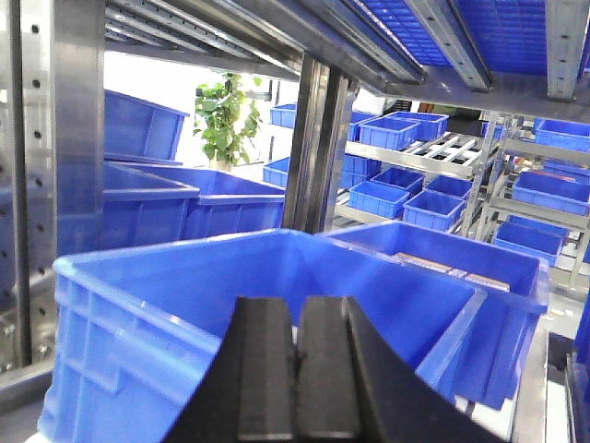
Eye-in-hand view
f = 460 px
* **the spot at (x=140, y=363) depth from viewpoint:** 328 mm
* **the spot at (x=241, y=205) depth from viewpoint:** 988 mm
* **the spot at (x=411, y=78) depth from viewpoint:** 1011 mm
